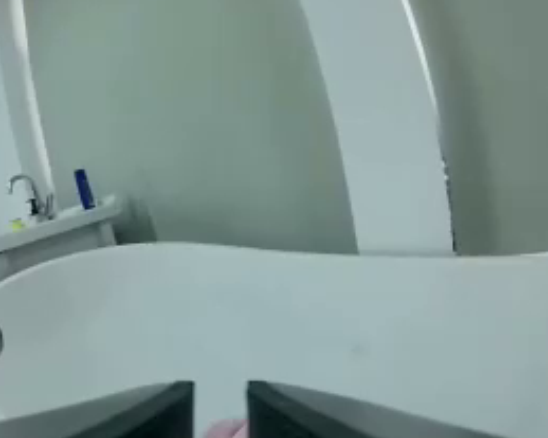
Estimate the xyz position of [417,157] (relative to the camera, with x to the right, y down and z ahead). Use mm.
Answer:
(303, -127, 653)

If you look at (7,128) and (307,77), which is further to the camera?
(7,128)

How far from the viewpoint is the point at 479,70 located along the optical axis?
0.669m

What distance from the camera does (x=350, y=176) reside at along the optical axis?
2.380 ft

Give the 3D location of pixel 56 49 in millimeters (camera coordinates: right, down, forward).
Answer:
(-1075, -889, 1269)

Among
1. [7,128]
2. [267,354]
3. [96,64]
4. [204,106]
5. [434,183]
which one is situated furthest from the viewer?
[7,128]

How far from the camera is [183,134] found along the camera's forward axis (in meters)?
1.064

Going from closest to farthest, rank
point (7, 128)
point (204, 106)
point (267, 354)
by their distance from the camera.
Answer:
point (267, 354)
point (204, 106)
point (7, 128)

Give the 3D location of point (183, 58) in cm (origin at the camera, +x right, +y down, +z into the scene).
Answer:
(-29.4, -55.4, 98.7)

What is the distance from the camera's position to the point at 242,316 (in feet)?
2.606

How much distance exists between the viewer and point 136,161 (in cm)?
119.3

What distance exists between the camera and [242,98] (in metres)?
0.937

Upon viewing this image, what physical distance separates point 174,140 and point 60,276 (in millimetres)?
610

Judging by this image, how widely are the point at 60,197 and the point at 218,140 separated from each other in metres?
1.144

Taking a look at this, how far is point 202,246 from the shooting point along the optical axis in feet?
2.904

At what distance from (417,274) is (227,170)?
643 mm

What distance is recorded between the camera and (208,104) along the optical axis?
0.990 meters

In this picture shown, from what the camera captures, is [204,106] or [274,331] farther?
[204,106]

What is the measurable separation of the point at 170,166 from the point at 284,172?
0.453 m

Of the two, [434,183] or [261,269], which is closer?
[434,183]

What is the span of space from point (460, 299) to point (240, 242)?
67.5 cm

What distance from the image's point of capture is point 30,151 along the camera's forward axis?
142.1 centimetres

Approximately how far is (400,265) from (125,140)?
43.40 inches
